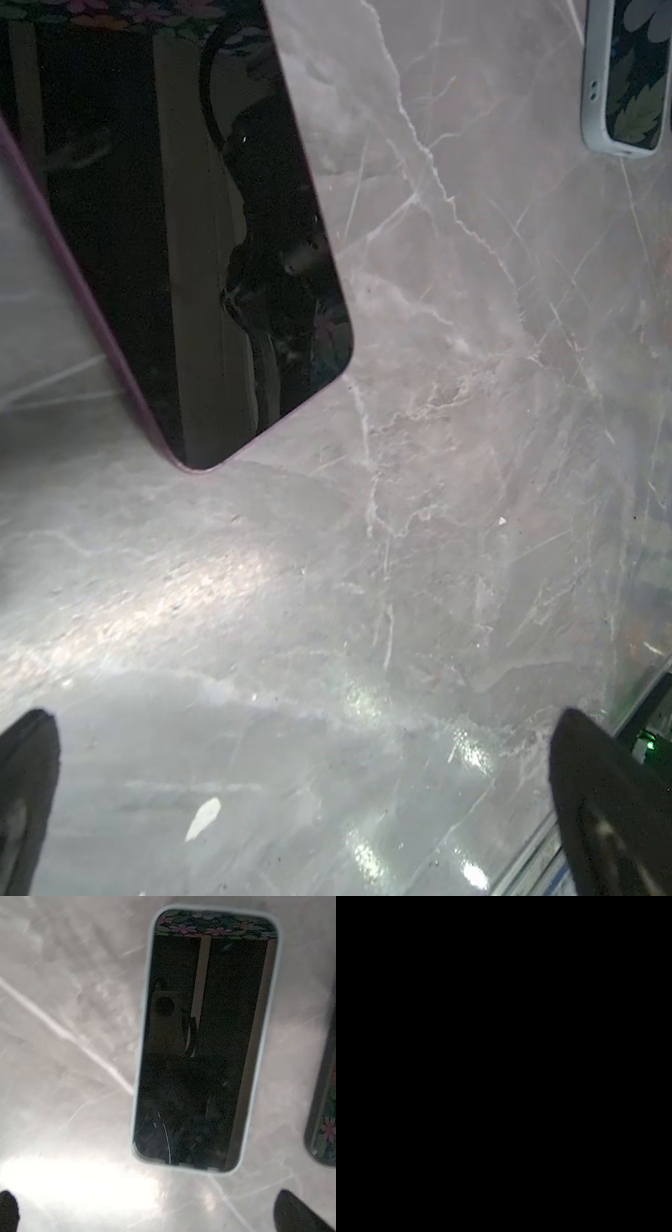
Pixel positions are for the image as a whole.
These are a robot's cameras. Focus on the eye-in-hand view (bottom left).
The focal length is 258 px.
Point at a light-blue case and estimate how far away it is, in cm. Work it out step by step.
Position in the image: (203, 1040)
Opposite edges: (142, 1032), (260, 1046)
Apparent size = √((260 - 142)² + (1046 - 1032)²) = 119 px
Real size ≈ 7.0 cm
Depth = focal length · real size / apparent size = 258 · 7.0 / 119 = 15.2 cm
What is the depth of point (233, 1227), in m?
0.18
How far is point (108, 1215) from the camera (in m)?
0.19
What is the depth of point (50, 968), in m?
0.16
